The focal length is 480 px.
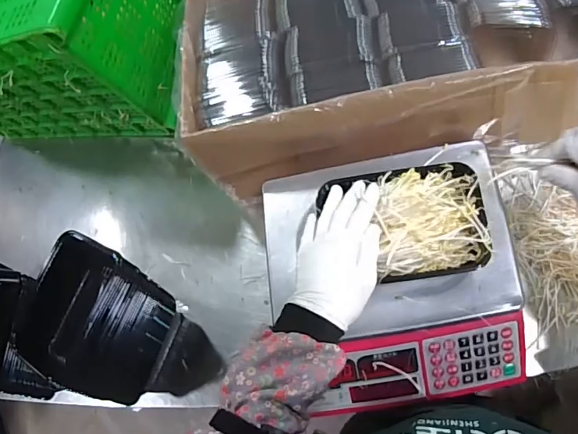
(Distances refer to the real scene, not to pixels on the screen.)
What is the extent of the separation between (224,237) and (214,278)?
0.07 m

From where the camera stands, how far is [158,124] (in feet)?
2.64

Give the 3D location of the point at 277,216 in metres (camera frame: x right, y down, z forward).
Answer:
(-0.014, 0.000, 0.606)

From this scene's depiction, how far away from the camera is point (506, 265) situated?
52.3cm

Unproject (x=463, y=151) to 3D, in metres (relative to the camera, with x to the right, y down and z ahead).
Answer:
(0.218, -0.083, 0.571)

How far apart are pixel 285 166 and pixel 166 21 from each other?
351 mm

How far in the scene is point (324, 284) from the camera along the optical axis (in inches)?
18.09

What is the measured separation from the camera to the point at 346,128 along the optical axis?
0.58m

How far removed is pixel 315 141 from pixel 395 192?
153 millimetres

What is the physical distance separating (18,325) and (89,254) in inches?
5.95

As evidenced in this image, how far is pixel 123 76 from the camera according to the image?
2.276ft

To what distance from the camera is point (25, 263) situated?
843 mm

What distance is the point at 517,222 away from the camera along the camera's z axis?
622mm

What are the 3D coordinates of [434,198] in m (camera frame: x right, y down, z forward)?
(0.149, -0.019, 0.476)

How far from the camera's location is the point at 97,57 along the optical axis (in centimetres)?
63.0

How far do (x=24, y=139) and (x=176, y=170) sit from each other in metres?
0.46

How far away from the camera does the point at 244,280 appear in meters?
0.72

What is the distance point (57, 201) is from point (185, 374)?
454 millimetres
